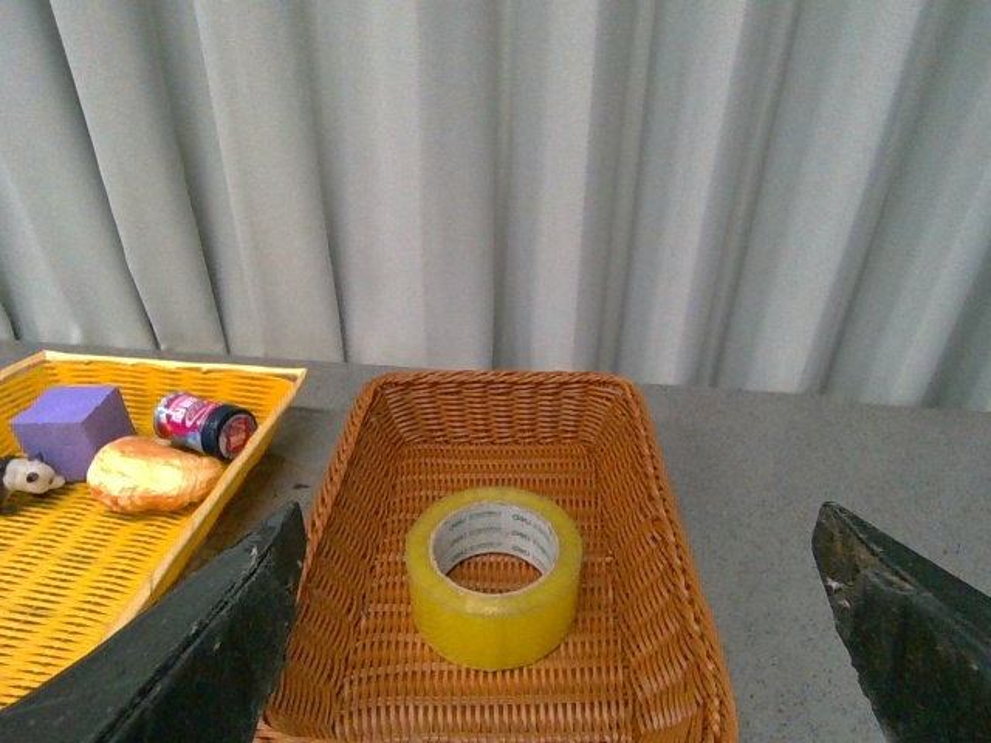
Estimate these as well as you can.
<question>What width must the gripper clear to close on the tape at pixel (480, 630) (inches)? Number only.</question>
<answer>3.9</answer>
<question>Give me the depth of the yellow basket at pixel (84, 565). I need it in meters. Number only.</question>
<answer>0.438</answer>
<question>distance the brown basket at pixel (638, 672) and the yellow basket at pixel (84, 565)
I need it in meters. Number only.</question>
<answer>0.389</answer>
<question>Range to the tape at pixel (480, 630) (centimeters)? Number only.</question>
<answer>34.6</answer>
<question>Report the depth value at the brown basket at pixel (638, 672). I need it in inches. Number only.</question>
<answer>14.1</answer>
